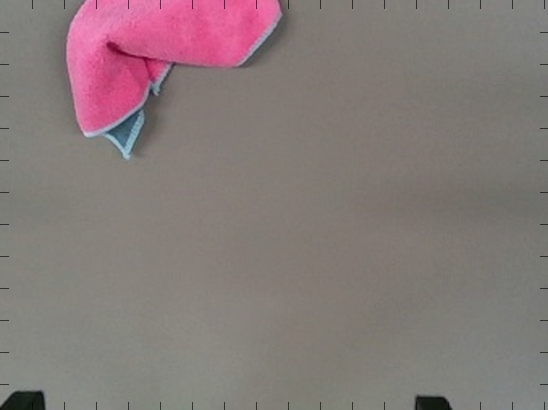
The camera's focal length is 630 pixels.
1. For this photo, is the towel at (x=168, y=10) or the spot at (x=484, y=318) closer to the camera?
The towel at (x=168, y=10)
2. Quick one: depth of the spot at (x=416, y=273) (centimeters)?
61.4cm
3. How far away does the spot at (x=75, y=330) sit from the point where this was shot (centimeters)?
64.5cm
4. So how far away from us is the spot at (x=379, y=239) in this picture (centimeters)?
59.9cm
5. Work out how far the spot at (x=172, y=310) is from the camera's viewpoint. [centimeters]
63.4cm
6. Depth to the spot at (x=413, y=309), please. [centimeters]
63.1cm
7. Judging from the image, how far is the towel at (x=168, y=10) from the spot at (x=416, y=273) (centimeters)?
33.9cm
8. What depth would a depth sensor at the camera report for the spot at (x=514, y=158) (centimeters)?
56.4cm
